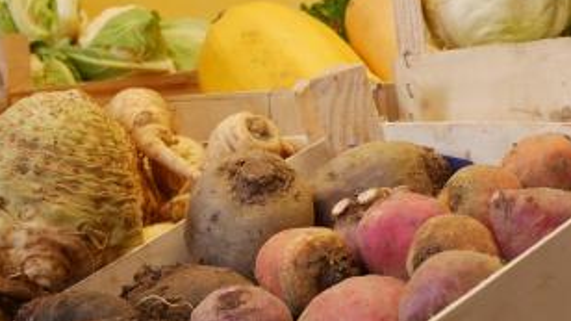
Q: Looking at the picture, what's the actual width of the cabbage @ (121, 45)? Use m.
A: 0.12 m
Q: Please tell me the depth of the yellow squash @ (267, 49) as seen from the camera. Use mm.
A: 2092 mm
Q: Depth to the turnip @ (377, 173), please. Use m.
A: 1.41 m
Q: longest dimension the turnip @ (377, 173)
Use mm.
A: 106 mm
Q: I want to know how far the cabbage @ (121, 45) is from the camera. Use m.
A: 2.34 m
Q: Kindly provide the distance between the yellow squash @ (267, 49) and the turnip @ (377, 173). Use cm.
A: 72 cm
